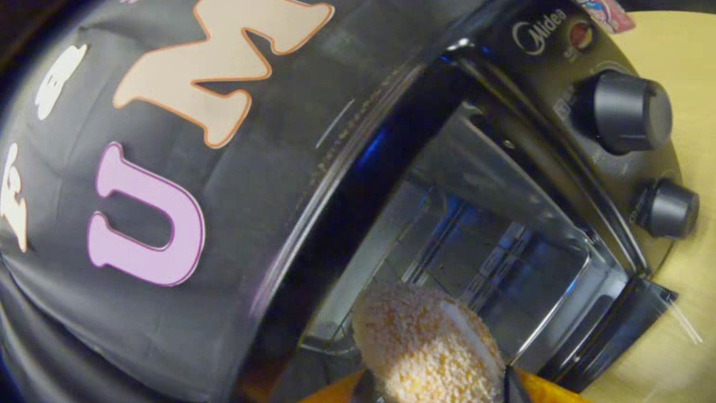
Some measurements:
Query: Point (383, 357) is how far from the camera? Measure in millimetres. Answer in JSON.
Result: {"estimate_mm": 108}
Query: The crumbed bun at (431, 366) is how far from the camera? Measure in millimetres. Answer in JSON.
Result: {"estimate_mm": 99}
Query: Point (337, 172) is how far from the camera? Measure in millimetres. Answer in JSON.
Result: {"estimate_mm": 71}
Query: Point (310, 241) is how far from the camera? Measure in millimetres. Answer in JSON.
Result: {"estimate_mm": 71}
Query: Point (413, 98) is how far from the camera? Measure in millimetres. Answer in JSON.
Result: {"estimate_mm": 68}
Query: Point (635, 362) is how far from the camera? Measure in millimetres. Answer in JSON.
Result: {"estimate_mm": 97}
